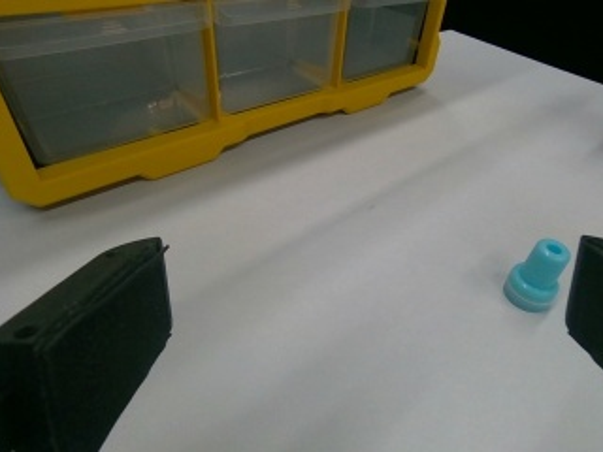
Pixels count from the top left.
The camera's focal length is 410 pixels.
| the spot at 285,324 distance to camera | 20.1 cm |
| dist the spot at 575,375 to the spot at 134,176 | 28.5 cm |
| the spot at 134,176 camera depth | 28.7 cm |
